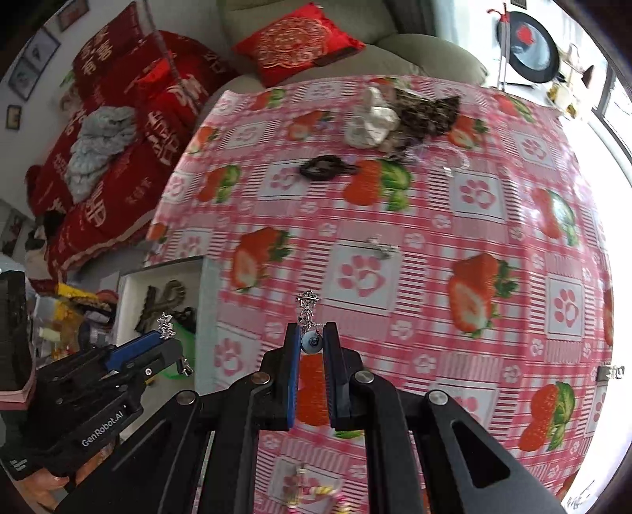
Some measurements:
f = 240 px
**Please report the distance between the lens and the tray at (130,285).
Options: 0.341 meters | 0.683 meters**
0.341 meters

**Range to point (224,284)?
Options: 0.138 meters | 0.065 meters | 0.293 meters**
0.293 meters

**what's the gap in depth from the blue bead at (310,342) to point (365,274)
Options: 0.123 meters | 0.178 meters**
0.123 meters

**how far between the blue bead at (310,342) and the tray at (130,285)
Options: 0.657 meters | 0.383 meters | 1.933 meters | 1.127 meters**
0.383 meters

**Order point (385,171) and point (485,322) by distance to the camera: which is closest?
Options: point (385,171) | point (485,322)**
point (485,322)

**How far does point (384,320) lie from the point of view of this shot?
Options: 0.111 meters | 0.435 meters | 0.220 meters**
0.220 meters

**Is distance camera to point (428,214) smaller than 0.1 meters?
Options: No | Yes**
No

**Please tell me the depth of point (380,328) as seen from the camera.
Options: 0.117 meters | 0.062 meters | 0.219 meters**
0.219 meters

